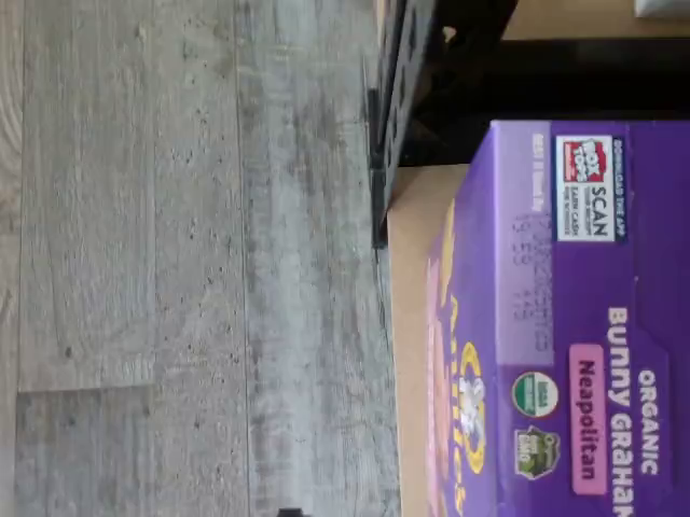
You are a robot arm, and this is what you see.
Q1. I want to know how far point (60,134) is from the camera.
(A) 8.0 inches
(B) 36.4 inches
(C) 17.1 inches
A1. C

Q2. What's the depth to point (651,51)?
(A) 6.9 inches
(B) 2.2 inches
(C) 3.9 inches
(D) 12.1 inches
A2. D

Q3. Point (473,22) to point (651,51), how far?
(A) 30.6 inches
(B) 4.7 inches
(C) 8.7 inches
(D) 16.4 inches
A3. B

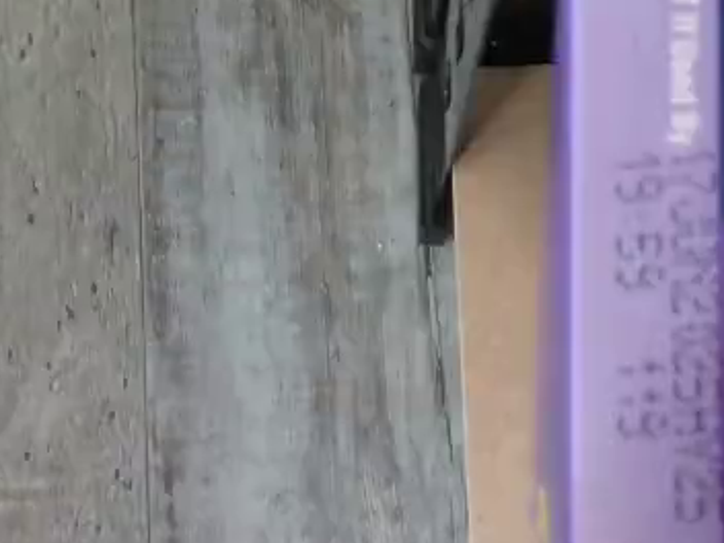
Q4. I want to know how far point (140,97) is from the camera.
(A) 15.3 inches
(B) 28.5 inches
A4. A

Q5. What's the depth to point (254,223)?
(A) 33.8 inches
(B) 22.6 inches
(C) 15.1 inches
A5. C

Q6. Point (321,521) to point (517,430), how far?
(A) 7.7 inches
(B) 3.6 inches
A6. B

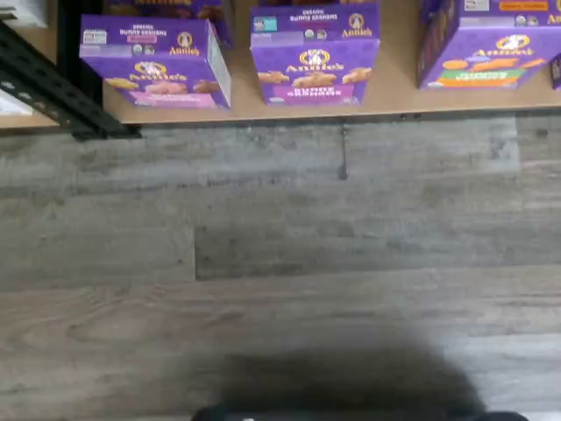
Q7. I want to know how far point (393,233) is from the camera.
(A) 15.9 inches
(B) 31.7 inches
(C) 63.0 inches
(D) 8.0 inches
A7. B

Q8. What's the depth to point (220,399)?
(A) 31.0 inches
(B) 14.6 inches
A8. A

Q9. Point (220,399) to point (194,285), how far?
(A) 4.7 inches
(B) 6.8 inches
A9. B

